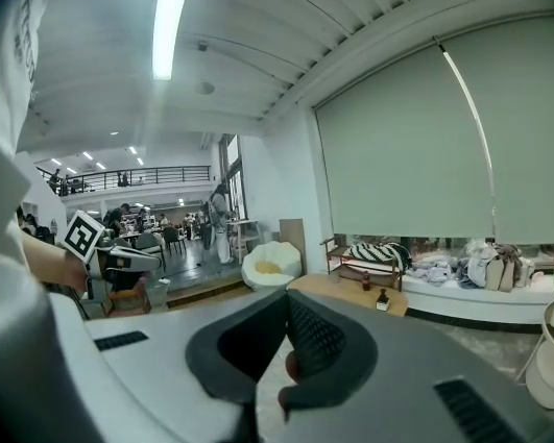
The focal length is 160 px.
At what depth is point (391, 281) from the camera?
1.09m

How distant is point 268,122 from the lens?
2.47 metres

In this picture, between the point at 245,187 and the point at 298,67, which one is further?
the point at 245,187

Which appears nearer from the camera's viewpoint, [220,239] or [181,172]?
[220,239]

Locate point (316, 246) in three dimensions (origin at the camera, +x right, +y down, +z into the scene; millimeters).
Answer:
(534, 344, 2083)

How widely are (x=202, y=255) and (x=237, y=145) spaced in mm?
3598

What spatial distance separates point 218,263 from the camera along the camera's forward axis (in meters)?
3.14

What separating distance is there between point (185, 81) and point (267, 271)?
2757 millimetres

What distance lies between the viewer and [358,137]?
149.1 cm

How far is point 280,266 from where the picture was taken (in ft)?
7.60

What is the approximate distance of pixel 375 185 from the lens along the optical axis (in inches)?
57.07

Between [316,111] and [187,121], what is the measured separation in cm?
199.8

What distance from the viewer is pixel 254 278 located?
2080 mm

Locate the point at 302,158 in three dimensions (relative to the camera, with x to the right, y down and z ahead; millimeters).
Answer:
(339, -866, 2057)

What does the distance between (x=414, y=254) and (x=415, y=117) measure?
4.555ft

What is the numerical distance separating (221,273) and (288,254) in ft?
3.97

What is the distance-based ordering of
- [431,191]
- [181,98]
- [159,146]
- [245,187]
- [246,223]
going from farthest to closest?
[159,146] > [245,187] > [246,223] > [181,98] > [431,191]

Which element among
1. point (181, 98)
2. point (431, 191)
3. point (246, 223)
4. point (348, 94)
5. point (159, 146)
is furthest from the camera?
point (159, 146)

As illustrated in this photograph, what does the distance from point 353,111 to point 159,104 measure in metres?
2.65

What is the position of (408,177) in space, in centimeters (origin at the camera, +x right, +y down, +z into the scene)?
(121.0, -39.7, 114.5)

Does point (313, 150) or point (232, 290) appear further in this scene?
point (232, 290)

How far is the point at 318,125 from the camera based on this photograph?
1932 millimetres

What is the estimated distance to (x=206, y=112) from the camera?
216.4 cm
